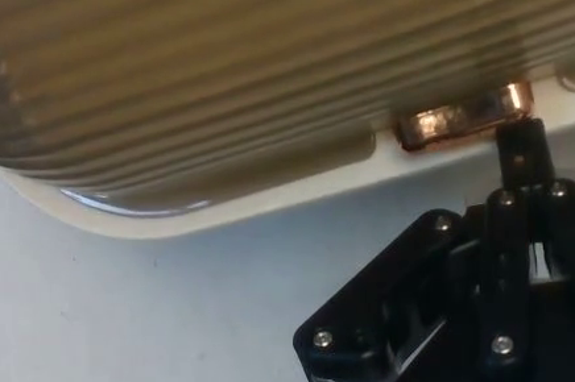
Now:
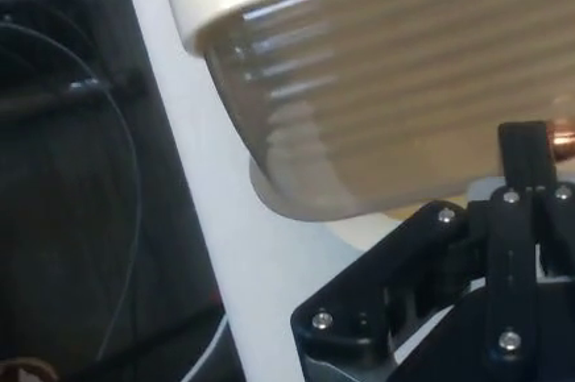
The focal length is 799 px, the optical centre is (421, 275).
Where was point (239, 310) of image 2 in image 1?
out of view
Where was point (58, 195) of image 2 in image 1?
out of view
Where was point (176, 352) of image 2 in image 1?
out of view
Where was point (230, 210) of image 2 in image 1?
out of view
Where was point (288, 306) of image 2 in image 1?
[46, 357]
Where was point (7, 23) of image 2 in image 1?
out of view
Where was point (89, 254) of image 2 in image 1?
out of view
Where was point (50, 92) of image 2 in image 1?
out of view
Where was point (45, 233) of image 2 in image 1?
out of view
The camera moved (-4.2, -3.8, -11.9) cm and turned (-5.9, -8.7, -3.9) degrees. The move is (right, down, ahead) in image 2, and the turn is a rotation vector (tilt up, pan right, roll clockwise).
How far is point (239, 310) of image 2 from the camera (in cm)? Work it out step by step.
Match in image 1: out of view, so can't triangulate
Depth by eye ≈ 62.9 cm
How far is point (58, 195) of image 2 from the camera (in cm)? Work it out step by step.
Match in image 1: out of view, so can't triangulate
Depth by eye ≈ 167.0 cm
